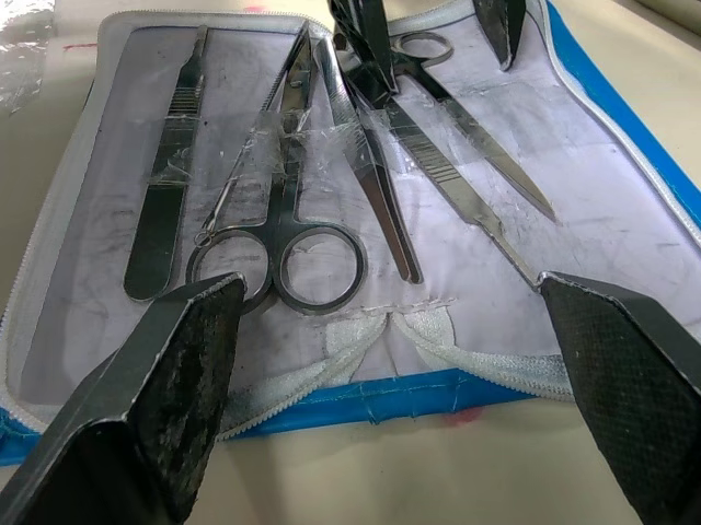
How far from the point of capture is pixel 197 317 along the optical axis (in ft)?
0.238

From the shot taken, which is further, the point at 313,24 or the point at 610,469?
the point at 313,24

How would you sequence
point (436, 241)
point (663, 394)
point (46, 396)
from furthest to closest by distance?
point (436, 241) > point (46, 396) > point (663, 394)

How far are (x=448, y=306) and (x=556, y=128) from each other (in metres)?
0.078

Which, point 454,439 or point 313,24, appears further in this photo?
point 313,24

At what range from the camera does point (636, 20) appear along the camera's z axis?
0.698 feet

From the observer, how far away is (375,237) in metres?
0.112

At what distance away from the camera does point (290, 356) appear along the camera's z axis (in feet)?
0.310

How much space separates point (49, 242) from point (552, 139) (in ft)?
0.470

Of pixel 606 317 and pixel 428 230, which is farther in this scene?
pixel 428 230

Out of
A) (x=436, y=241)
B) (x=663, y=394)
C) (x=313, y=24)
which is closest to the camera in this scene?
(x=663, y=394)

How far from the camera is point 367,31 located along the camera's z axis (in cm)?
14.8

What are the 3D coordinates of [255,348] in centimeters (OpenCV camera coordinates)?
(-2.0, 2.0, 9.6)

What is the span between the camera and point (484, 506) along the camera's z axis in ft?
0.258

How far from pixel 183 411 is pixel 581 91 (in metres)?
0.158

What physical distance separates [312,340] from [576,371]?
56mm

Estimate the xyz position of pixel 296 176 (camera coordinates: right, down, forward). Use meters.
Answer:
(-0.015, -0.023, 0.122)

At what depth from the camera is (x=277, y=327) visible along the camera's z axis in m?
0.098

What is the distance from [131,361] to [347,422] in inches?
1.79

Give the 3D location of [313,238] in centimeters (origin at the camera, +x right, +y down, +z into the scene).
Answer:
(-0.9, -0.5, 11.2)

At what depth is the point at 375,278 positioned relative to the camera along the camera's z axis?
0.106 metres

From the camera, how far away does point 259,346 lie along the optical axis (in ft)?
0.315
